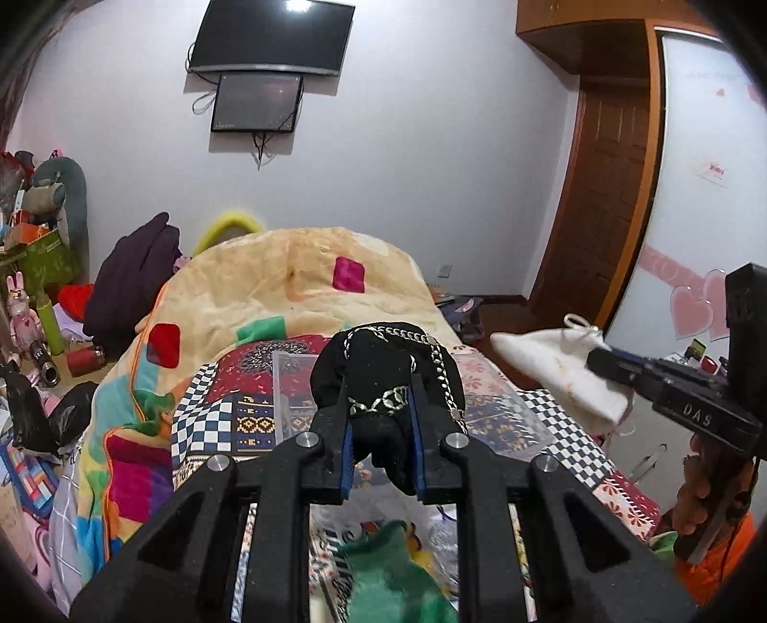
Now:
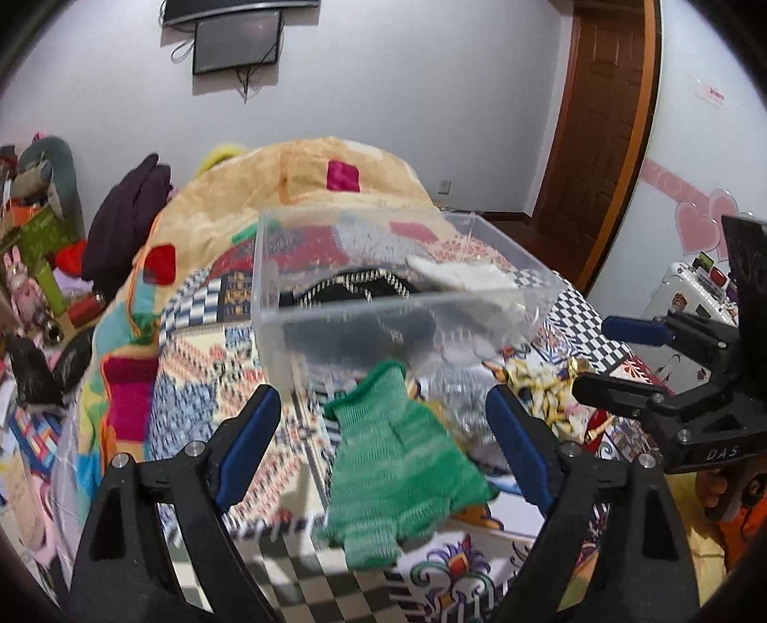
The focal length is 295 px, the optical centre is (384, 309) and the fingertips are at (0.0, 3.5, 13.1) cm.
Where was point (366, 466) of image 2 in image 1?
[376, 607]
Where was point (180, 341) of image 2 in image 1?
[197, 467]
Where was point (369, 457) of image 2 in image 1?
[378, 601]
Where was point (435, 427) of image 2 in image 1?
[427, 582]
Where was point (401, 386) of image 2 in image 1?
[404, 544]
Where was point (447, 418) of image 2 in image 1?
[436, 570]
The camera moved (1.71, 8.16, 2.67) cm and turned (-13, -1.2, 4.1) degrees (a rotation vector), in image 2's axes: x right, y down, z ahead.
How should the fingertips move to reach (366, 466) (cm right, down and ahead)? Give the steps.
In image 1: (376, 607)
Lens distortion: too large to triangulate
Depth ≈ 11.7 cm
Right of the camera ≈ -0.8 cm
Down from the camera ≈ 6.9 cm
From the fingertips = (right, down, depth) - fingertips = (-0.8, 6.9, 11.7) - (0.0, 3.5, 13.1) = (-0.8, 3.4, -1.4) cm
Would closing now pinch that exact spot? no
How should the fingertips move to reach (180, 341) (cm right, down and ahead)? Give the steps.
In image 1: (197, 467)
Lens distortion: too large to triangulate
Depth ≈ 21.2 cm
Right of the camera ≈ -17.9 cm
Down from the camera ≈ 2.8 cm
From the fingertips = (right, down, depth) - fingertips = (-17.9, 2.8, 21.2) - (0.0, 3.5, 13.1) = (-17.9, -0.7, 8.1) cm
Would closing now pinch that exact spot? no
